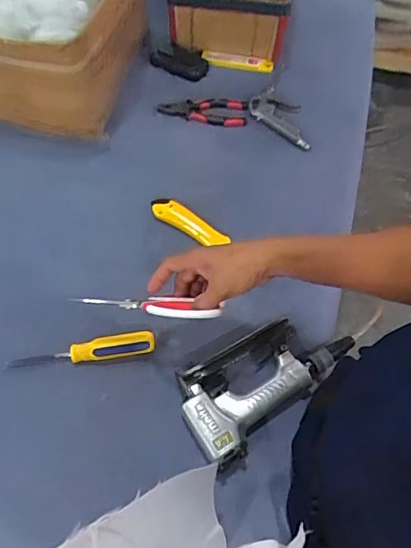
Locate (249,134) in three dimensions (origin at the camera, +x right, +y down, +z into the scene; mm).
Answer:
(74, -237, 833)

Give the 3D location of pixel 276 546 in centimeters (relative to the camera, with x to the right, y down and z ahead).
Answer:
(6.9, 26.4, 47.1)

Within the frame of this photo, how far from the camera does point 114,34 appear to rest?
70.3 centimetres

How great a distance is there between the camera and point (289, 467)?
0.625 meters

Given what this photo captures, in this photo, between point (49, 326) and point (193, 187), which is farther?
point (193, 187)

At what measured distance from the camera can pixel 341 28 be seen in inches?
36.37

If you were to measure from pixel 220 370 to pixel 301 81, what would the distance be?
541 mm

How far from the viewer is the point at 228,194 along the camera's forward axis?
33.83 inches

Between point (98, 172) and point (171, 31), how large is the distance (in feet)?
0.991

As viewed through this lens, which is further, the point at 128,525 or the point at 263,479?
the point at 263,479

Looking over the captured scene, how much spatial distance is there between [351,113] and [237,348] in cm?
51.8

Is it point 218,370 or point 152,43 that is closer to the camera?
point 218,370

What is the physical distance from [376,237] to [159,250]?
36.1 centimetres

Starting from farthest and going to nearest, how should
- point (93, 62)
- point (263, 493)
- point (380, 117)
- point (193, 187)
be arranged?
point (380, 117) > point (193, 187) > point (93, 62) > point (263, 493)

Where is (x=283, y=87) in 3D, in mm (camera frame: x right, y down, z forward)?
(136, -325, 855)

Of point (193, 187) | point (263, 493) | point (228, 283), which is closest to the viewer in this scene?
point (228, 283)

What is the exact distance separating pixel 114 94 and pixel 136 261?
0.960ft

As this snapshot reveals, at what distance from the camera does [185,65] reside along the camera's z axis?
33.41 inches

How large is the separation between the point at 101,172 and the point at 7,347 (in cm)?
31.3

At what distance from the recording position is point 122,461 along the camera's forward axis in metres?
0.827

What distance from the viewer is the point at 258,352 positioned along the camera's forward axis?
0.672m

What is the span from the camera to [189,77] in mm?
860

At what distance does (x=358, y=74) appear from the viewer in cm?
93.8
